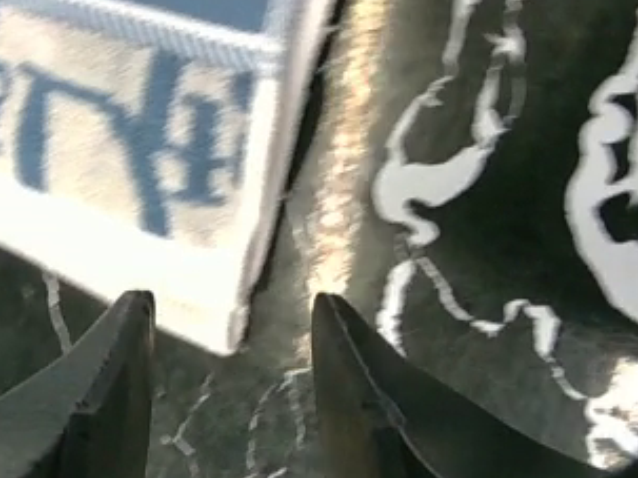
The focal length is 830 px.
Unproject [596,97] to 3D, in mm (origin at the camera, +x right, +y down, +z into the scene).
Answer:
(52, -27, 159)

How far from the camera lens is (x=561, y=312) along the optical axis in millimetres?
173

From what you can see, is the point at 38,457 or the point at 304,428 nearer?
the point at 38,457

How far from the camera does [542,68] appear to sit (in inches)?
6.37

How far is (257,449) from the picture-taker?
21.5 centimetres

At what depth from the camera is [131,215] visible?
0.200 meters

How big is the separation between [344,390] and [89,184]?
4.66 inches

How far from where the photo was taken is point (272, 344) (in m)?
0.205

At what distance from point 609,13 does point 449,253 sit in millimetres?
57

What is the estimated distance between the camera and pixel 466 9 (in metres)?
0.165

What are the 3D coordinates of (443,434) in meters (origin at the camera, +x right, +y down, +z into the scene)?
(0.012, 0.020, 0.086)

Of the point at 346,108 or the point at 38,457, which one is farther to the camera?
the point at 346,108

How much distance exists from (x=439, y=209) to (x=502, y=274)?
0.019 m

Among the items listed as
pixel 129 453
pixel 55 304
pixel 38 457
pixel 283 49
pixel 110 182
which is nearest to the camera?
pixel 38 457

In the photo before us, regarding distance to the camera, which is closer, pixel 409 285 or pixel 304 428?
pixel 409 285

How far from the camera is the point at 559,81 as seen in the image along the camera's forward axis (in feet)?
0.529

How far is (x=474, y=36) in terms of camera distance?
0.543ft

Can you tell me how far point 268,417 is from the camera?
21.1cm

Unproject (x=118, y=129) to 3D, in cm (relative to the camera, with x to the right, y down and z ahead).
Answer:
(-4.8, -2.6, 19.5)

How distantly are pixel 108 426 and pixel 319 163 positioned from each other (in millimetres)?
104

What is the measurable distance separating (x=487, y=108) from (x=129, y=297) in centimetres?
8.0

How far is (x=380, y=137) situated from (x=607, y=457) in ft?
0.266

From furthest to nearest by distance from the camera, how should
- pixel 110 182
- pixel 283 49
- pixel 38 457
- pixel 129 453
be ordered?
pixel 110 182 > pixel 283 49 > pixel 129 453 > pixel 38 457
